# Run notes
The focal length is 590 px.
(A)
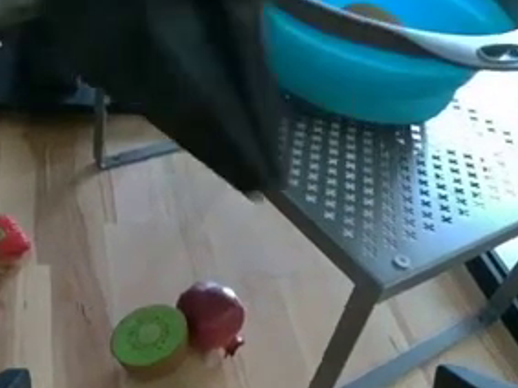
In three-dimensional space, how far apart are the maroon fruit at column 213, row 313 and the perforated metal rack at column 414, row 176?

Around 15.4 centimetres.

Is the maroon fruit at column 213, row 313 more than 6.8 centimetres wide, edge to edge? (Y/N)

N.

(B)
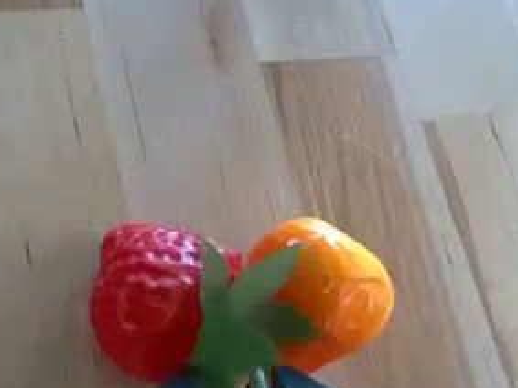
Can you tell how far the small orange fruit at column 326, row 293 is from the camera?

Around 11.3 centimetres.

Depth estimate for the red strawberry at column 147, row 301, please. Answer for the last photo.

Around 11.4 centimetres.

